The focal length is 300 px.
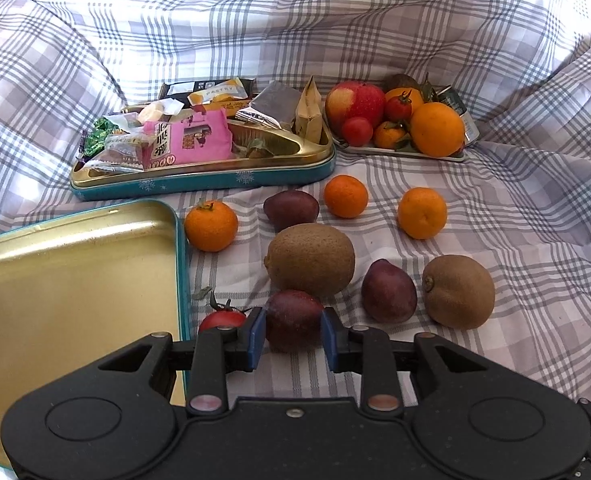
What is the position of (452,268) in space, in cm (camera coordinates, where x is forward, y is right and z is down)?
(17.8, 10.3, 1.8)

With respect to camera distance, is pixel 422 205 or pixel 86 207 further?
pixel 86 207

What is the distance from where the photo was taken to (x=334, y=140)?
333mm

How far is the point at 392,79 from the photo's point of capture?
0.393 metres

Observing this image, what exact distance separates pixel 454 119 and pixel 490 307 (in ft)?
0.748

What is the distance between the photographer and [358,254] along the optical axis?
0.235 meters

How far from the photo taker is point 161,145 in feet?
0.923

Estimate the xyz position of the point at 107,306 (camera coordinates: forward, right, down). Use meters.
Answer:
(0.189, -0.140, 0.049)

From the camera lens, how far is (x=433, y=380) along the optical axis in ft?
0.219

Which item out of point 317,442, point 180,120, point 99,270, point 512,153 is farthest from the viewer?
point 512,153

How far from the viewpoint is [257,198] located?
27.2 centimetres

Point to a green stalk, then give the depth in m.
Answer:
[222,306], 0.182 m

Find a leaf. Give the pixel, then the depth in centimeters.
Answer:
(202, 293), 20.5 centimeters

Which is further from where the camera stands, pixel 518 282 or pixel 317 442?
pixel 518 282

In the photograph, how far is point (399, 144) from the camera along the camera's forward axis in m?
0.328

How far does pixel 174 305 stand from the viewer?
0.636ft

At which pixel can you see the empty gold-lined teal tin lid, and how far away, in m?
[70,286], 0.196 m

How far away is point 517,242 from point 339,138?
23.4 centimetres

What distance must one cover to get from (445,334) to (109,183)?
12.94 inches

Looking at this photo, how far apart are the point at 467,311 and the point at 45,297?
0.325 meters
